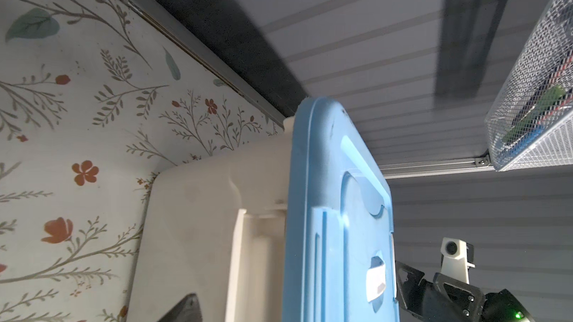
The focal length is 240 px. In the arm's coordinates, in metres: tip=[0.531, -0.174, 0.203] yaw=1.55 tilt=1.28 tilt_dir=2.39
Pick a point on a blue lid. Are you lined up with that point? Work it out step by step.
Blue lid: pixel (339, 313)
Where the gripper would land, going straight down: (67, 288)
Gap right in the image ≈ 0.053 m
Gap up in the image ≈ -0.012 m
Image right, in the arm's axes = (cos(yaw), sin(yaw)) = (cos(1.55), sin(1.55)) = (0.021, 1.000)
Image up, in the arm's axes = (-sin(yaw), cos(yaw)) = (-1.000, 0.021)
Move = gap right * image right + gap up * image up = 0.053 * (0.021, 1.000) + (-0.012) * (-1.000, 0.021) = (0.013, 0.053) m
Target = tip + move = (0.531, -0.174) + (0.013, 0.053) = (0.544, -0.121) m
Length of the move = sqrt(0.013^2 + 0.053^2) = 0.055 m
Lined up (within 0.02 m)? 0.055 >= 0.02, so no
